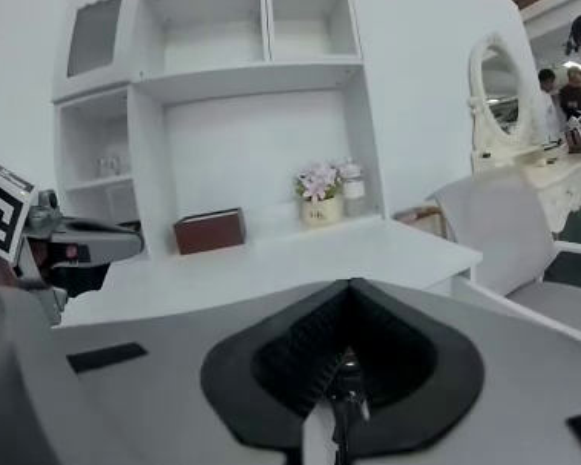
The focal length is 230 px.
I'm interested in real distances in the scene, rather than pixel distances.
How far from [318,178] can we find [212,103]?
0.513m

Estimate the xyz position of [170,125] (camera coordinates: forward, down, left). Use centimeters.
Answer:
(79.5, -37.0, 46.7)

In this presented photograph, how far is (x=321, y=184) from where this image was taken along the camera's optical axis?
66.2cm

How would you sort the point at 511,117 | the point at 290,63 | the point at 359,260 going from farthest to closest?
the point at 511,117, the point at 290,63, the point at 359,260

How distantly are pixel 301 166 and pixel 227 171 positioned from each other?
0.278 meters

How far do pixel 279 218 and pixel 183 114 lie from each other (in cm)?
53.7

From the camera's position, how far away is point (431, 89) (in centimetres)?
82.2

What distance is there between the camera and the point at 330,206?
28.27 inches

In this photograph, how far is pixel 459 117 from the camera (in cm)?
87.1

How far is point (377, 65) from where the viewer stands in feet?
2.537

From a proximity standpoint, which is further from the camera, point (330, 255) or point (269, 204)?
point (269, 204)

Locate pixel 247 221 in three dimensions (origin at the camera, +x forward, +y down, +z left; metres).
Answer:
(0.894, -0.038, 0.160)

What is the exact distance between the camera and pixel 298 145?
852 mm

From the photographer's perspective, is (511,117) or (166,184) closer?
(166,184)

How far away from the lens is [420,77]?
2.631 ft

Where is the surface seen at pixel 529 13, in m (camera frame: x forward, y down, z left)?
(1.205, -3.132, -3.504)

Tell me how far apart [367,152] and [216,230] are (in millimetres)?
540

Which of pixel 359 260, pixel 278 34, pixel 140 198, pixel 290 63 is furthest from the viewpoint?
pixel 278 34

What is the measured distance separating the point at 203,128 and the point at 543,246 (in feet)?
4.166

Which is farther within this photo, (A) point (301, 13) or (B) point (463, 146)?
(B) point (463, 146)

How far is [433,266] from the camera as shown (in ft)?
1.212

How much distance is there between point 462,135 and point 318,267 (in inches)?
41.78

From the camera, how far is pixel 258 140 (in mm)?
836
